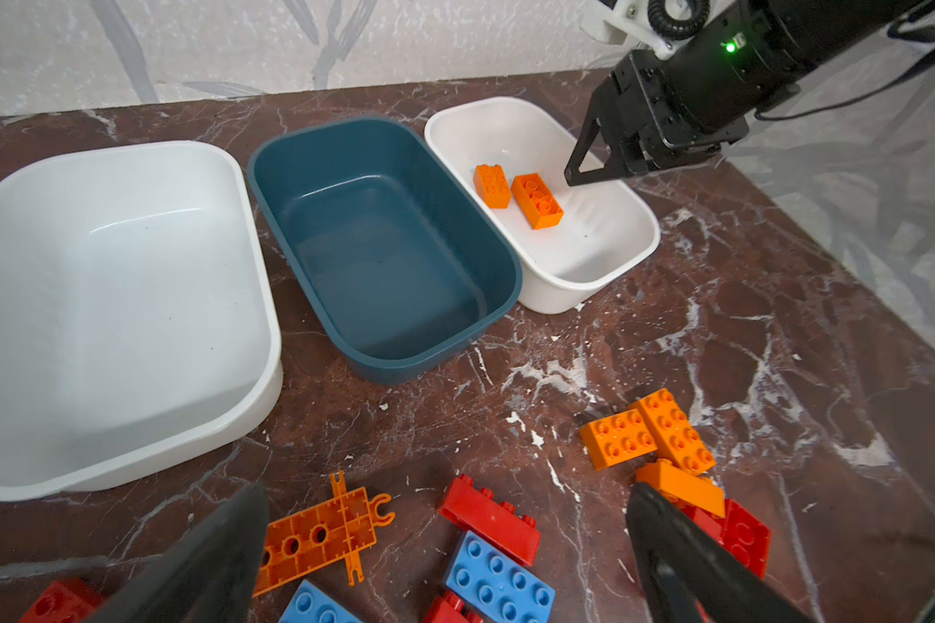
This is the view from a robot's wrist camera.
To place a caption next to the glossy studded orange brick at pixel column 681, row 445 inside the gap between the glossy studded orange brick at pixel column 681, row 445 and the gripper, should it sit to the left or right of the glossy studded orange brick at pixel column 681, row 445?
left
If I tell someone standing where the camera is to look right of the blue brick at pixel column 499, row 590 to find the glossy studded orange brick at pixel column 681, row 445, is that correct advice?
yes
